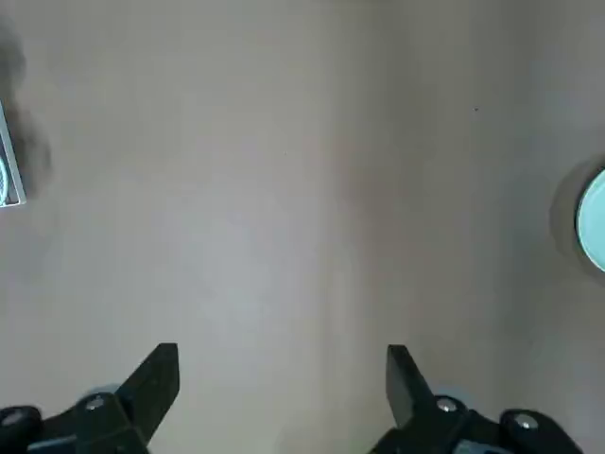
Work out how far the surface at (285, 373) is from the camera's viewpoint. Measure in cm. Number only. 61.3
The surface at (285, 373) to the surface at (48, 251), how far in cm? Number only. 43.3
For this image, determine the depth of the surface at (109, 78). Measure in cm. Number only. 54.5
What is the direct line distance between the surface at (369, 28) and the surface at (476, 368) in cm? Number only. 56.6
Tell me if the surface at (101, 99) is nearer to the camera than 30 centimeters. no
